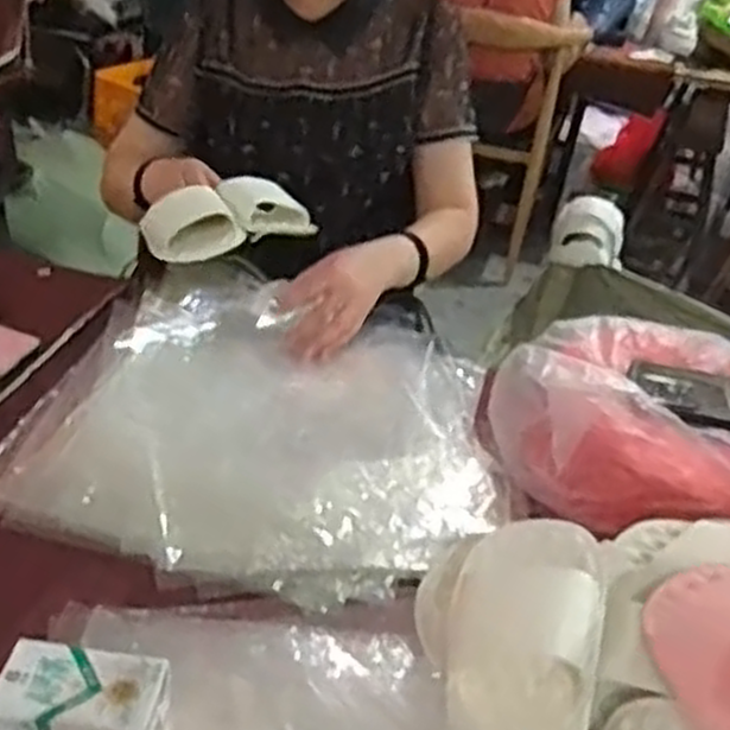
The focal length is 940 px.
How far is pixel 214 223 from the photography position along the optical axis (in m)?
1.026

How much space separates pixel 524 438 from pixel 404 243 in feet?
0.977

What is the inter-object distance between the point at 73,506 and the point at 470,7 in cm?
184.0

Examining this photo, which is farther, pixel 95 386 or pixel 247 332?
pixel 247 332

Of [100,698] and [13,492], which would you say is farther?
[13,492]

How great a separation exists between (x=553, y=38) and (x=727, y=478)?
173.6cm

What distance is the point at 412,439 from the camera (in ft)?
2.862

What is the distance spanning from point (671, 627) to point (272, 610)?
0.954 feet

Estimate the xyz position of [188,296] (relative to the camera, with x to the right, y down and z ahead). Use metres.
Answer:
(-0.192, -0.073, 1.010)

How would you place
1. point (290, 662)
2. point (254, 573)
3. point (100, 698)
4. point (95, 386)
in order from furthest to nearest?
point (95, 386)
point (254, 573)
point (290, 662)
point (100, 698)

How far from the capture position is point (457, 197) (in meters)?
1.250

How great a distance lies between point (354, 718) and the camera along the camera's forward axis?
63.3cm

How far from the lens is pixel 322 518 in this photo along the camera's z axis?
77.0cm

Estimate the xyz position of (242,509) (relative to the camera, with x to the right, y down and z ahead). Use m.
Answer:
(-0.101, 0.119, 0.765)

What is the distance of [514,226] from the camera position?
2.516m

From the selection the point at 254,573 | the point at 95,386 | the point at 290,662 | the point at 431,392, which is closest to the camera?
the point at 290,662

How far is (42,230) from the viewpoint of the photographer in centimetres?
202.8

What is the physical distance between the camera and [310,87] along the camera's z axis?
1173 millimetres

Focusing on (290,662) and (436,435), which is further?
(436,435)

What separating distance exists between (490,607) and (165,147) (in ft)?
2.698

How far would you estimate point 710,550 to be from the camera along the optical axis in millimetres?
702

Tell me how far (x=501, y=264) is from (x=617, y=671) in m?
1.975

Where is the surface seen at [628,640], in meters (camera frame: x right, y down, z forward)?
(0.174, 0.184, 0.632)
